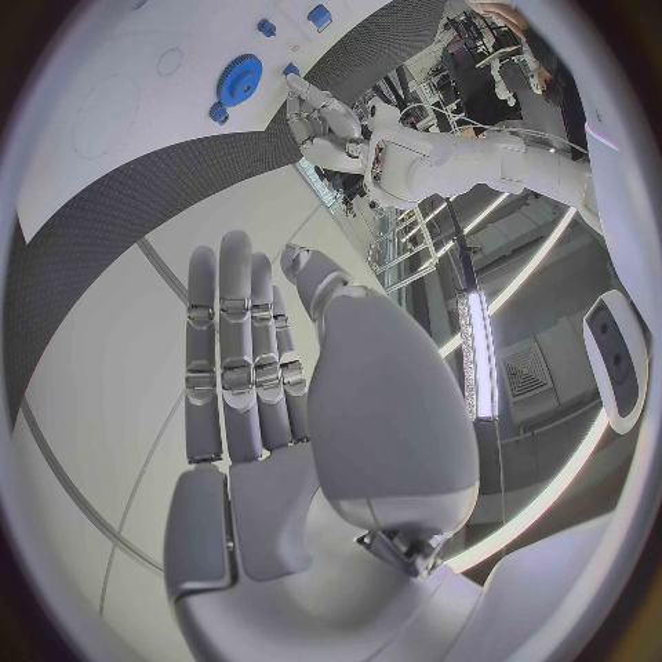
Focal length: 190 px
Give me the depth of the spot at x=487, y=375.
Approx. 17.9 inches.

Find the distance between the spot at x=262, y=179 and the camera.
Approx. 43.2 inches.

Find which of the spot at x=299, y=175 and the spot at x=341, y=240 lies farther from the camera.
The spot at x=341, y=240.

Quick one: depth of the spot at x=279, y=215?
Approx. 46.5 inches.

